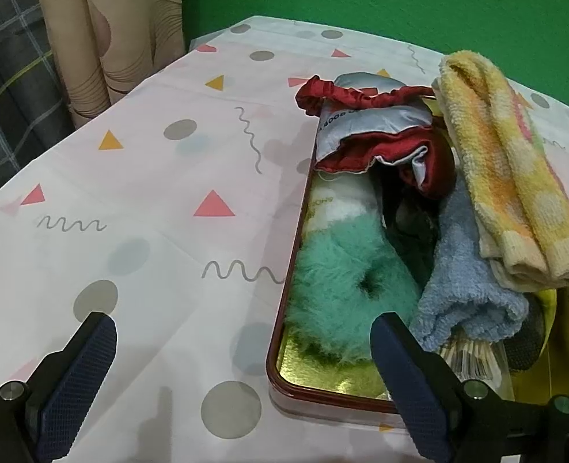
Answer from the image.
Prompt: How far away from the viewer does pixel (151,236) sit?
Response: ~23 cm

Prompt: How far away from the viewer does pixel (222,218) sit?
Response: ~24 cm

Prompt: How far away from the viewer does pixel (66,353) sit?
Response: ~8 cm

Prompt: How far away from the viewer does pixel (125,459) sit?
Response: ~14 cm

